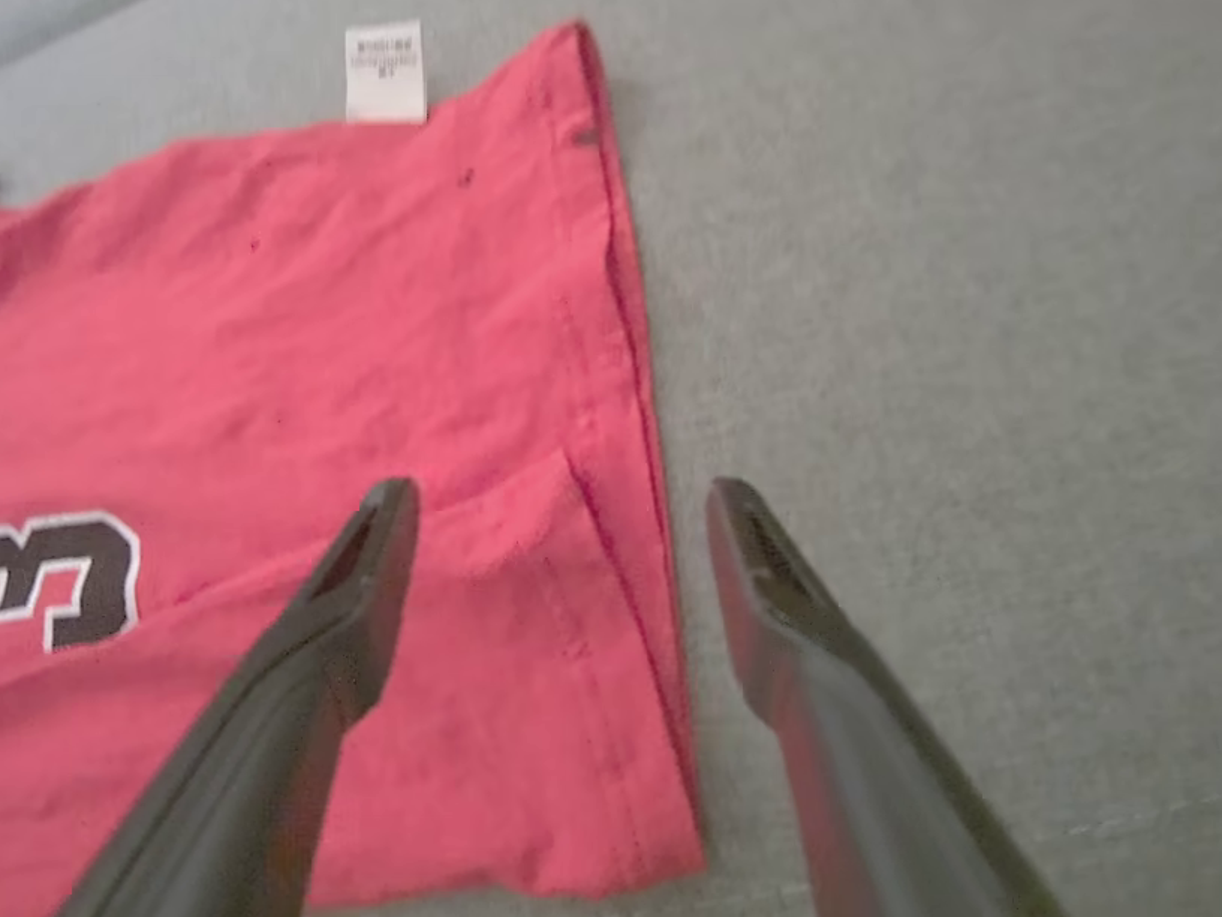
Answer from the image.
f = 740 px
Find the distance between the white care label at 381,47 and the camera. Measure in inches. About 10.0 in.
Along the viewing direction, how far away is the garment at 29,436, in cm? Around 22.9 cm.
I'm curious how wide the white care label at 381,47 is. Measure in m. I'd estimate 0.027 m.
